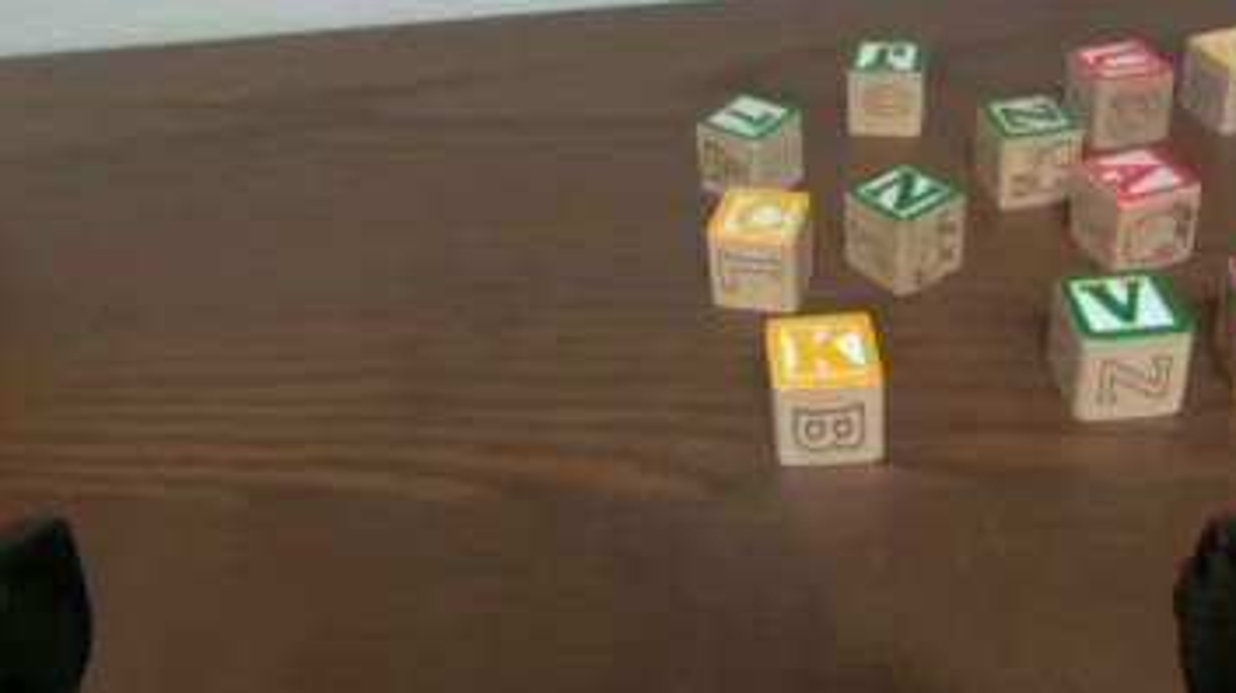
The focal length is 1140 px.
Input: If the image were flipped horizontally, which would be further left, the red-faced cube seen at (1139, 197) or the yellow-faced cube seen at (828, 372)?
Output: The red-faced cube.
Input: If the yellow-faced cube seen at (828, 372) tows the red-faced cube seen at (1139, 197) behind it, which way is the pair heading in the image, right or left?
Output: Left.
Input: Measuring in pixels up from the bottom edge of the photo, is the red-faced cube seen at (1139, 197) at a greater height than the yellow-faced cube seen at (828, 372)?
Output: Yes.
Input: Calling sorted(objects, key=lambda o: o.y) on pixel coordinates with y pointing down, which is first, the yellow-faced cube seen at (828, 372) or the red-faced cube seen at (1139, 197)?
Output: The red-faced cube.
